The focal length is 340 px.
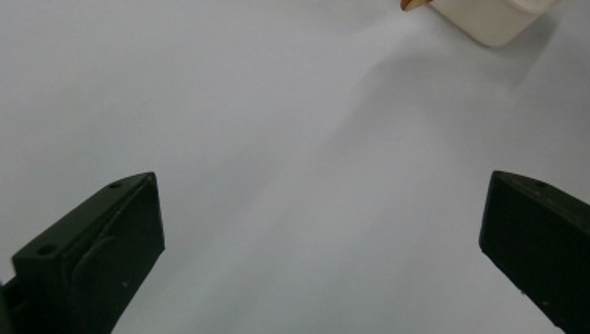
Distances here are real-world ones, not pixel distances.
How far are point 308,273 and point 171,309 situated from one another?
7.6cm

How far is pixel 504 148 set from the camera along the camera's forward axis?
27.9 centimetres

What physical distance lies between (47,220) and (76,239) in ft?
0.48

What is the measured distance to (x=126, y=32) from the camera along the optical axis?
237 mm

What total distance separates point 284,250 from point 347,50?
0.17 m

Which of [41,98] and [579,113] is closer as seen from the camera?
[41,98]

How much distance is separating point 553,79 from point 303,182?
11.33 inches

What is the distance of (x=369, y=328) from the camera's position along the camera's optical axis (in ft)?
0.63

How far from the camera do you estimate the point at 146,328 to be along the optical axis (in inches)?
6.55

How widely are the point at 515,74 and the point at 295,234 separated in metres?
0.27

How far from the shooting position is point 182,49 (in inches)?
9.55

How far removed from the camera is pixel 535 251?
0.08 metres

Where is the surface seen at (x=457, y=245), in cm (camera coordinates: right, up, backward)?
(10.8, -5.2, -23.0)

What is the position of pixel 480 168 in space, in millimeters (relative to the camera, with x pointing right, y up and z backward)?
(142, -1, -263)

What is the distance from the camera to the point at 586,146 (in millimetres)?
304

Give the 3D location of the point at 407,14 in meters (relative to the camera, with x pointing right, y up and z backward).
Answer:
(0.107, 0.145, -0.324)

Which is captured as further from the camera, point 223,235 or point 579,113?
point 579,113

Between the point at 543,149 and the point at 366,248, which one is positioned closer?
the point at 366,248

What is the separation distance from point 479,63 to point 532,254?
29.1 centimetres

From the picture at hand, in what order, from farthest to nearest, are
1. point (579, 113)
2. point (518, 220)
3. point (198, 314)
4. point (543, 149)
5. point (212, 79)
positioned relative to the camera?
point (579, 113)
point (543, 149)
point (212, 79)
point (198, 314)
point (518, 220)

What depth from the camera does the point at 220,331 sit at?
6.84 inches

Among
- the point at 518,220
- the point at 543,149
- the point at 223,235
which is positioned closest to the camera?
the point at 518,220

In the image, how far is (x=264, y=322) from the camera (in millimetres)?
181
